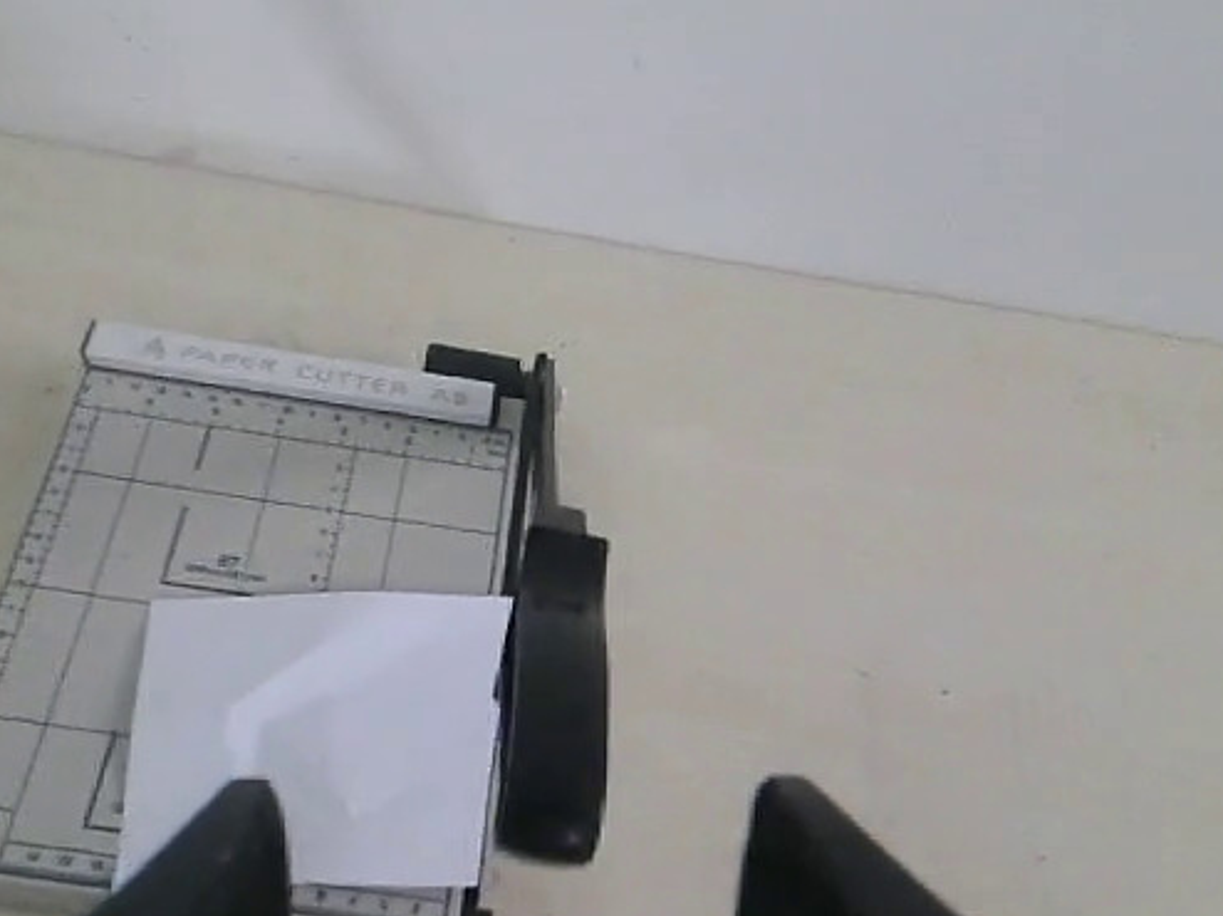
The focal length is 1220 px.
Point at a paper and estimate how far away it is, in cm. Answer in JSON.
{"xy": [342, 699], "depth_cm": 41.8}
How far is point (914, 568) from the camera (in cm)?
52.2
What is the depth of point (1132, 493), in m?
0.555
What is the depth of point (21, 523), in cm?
49.2
